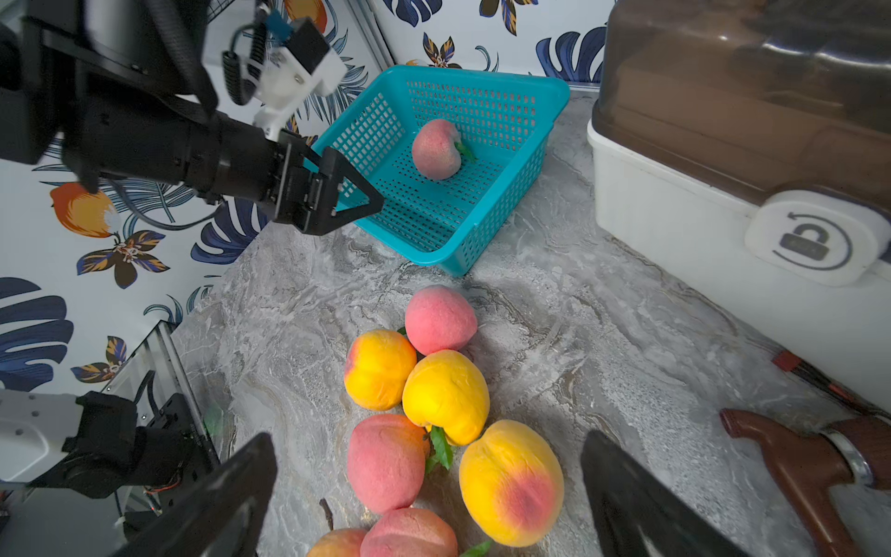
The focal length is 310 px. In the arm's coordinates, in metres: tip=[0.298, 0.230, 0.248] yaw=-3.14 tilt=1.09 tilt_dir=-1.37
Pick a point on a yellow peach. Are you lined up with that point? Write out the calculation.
Yellow peach: at (508, 474)
Where the gripper would land if lowered vertically: (513, 478)
Offset right in the image ≈ -0.003 m
Offset up in the image ≈ 0.002 m
Image right, in the arm's axes = (cos(yaw), sin(yaw)) = (cos(-3.14), sin(-3.14)) = (-1.000, -0.002)
Image up, in the arm's axes = (-sin(yaw), cos(yaw)) = (0.002, -1.000)
Move = offset right · image right + offset up · image up = -0.003 · (-1.000, -0.002) + 0.002 · (0.002, -1.000) = (0.003, -0.002) m
Goal = tip + move = (0.298, 0.230) + (0.003, -0.002) = (0.301, 0.228) m
Length of the move = √(0.003² + (-0.002)²) = 0.004 m
Lined up (within 0.02 m)? 0.004 < 0.02, so yes
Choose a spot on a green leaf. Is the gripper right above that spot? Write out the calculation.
Green leaf: at (437, 434)
Where the gripper would land if lowered vertically: (513, 478)
Offset right in the image ≈ -0.065 m
Offset up in the image ≈ 0.032 m
Image right, in the arm's axes = (cos(yaw), sin(yaw)) = (cos(-3.14), sin(-3.14)) = (-1.000, -0.002)
Image up, in the arm's axes = (-sin(yaw), cos(yaw)) = (0.002, -1.000)
Move = offset right · image right + offset up · image up = -0.065 · (-1.000, -0.002) + 0.032 · (0.002, -1.000) = (0.065, -0.032) m
Goal = tip + move = (0.298, 0.230) + (0.065, -0.032) = (0.363, 0.198) m
Length of the move = √(0.065² + (-0.032)²) = 0.072 m
Lined up (within 0.02 m)? 0.072 ≥ 0.02, so no
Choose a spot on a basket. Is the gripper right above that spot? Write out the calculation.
Basket: at (437, 221)
Where the gripper would land if lowered vertically: (513, 478)
Offset right in the image ≈ -0.082 m
Offset up in the image ≈ 0.311 m
Image right, in the arm's axes = (cos(yaw), sin(yaw)) = (cos(-3.14), sin(-3.14)) = (-1.000, -0.002)
Image up, in the arm's axes = (-sin(yaw), cos(yaw)) = (0.002, -1.000)
Move = offset right · image right + offset up · image up = -0.082 · (-1.000, -0.002) + 0.311 · (0.002, -1.000) = (0.083, -0.311) m
Goal = tip + move = (0.298, 0.230) + (0.083, -0.311) = (0.381, -0.081) m
Length of the move = √(0.083² + (-0.311)²) = 0.322 m
Lined up (within 0.02 m)? 0.322 ≥ 0.02, so no
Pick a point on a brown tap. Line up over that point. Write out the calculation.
Brown tap: at (799, 461)
Where the gripper would land if lowered vertically: (513, 478)
Offset right in the image ≈ 0.185 m
Offset up in the image ≈ 0.012 m
Image right, in the arm's axes = (cos(yaw), sin(yaw)) = (cos(-3.14), sin(-3.14)) = (-1.000, -0.002)
Image up, in the arm's axes = (-sin(yaw), cos(yaw)) = (0.002, -1.000)
Move = offset right · image right + offset up · image up = 0.185 · (-1.000, -0.002) + 0.012 · (0.002, -1.000) = (-0.185, -0.012) m
Goal = tip + move = (0.298, 0.230) + (-0.185, -0.012) = (0.113, 0.218) m
Length of the move = √((-0.185)² + (-0.012)²) = 0.185 m
Lined up to begin with (within 0.02 m)? 0.185 ≥ 0.02, so no
